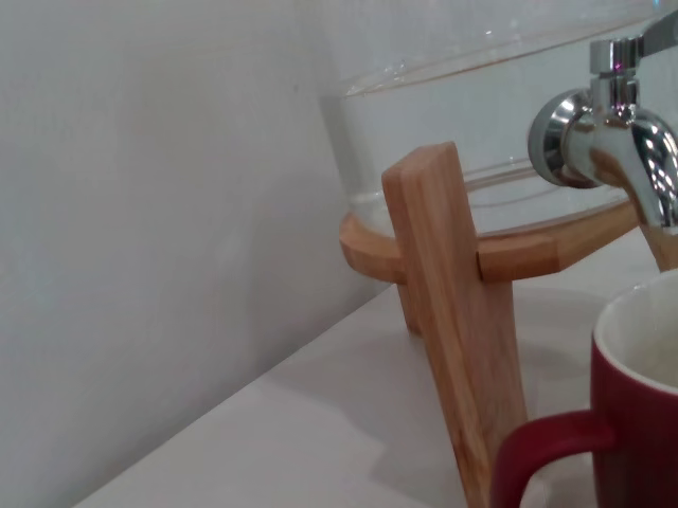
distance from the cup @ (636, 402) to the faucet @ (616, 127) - 80 mm
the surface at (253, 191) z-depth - 405 mm
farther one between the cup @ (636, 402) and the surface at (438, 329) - the surface at (438, 329)
